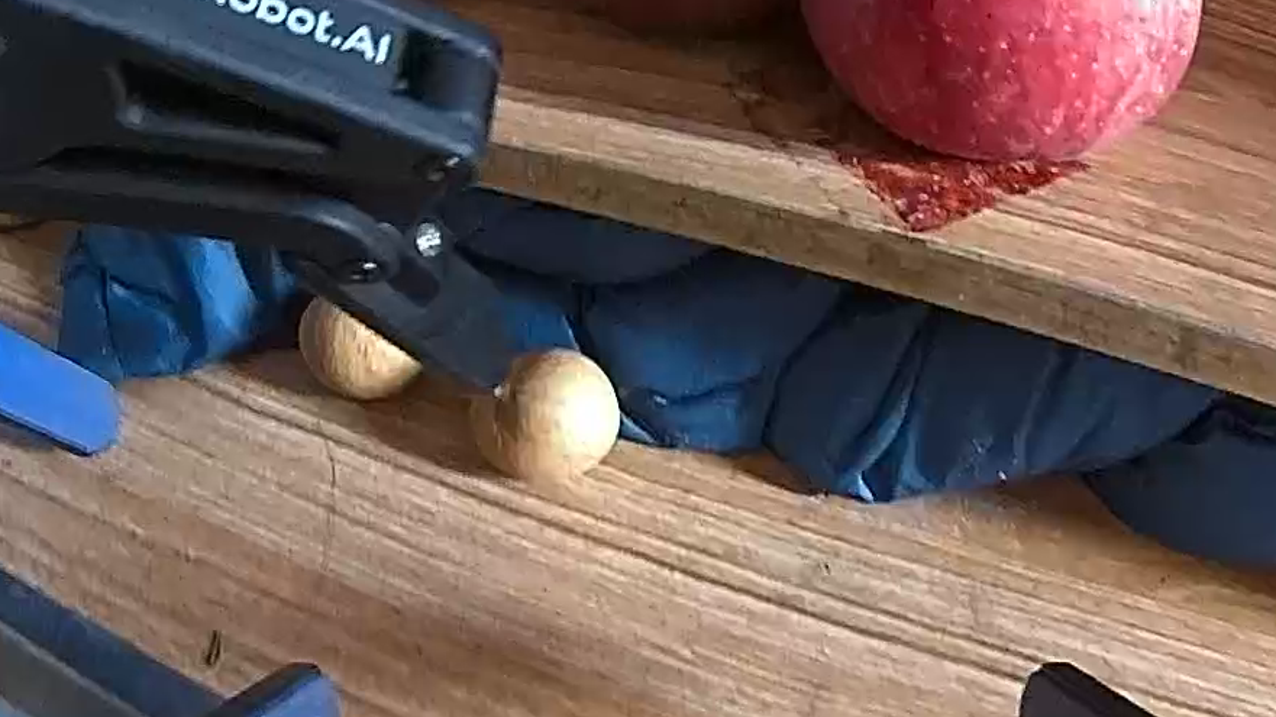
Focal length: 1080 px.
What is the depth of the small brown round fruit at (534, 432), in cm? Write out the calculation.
Physical span ~ 2.9 cm
Edges: (496, 466), (604, 371)
Apparent span = sqrt((604 - 496)**2 + (466 - 371)**2) = 144 px
Distance = focal length * physical span / apparent span = 1080 * 2.9 / 144 = 21.8 cm
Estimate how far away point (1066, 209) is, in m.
0.177
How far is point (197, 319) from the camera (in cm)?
24.3
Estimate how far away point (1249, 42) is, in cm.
21.3
